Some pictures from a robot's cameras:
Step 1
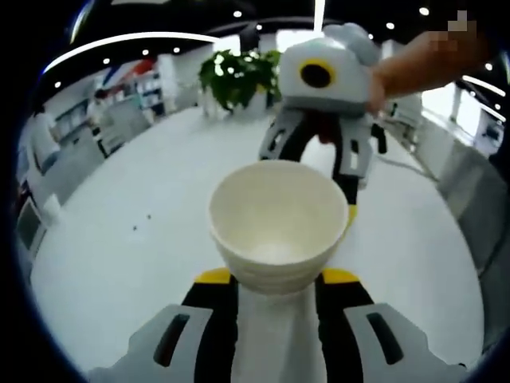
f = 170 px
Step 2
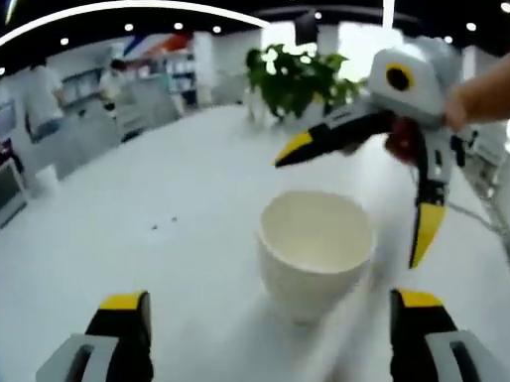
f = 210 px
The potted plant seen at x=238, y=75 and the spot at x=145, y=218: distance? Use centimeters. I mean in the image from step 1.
50.3 cm
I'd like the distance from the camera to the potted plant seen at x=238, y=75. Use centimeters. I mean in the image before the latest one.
45.5 cm
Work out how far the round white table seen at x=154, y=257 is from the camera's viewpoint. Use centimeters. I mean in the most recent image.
24.5 cm
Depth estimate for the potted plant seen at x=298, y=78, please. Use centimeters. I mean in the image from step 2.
54.1 cm
